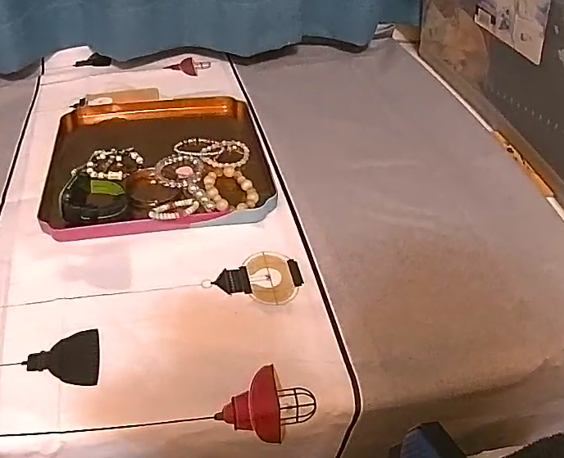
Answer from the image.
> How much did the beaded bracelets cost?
I can't tell from the picture.
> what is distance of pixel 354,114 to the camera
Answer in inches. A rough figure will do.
Roughly 28 inches.
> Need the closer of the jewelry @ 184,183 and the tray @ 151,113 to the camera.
The jewelry is closer.
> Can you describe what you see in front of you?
I see a shallow tray holding several beaded bracelets on a table covered with a grey and white cloth printed with hanging lamps, with a blue curtain-like fabric behind it.
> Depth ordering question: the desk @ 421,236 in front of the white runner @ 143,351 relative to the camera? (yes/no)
No
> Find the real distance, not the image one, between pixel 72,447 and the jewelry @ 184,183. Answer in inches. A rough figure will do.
That's roughly 12 inches.
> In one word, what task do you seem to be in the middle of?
Unclear
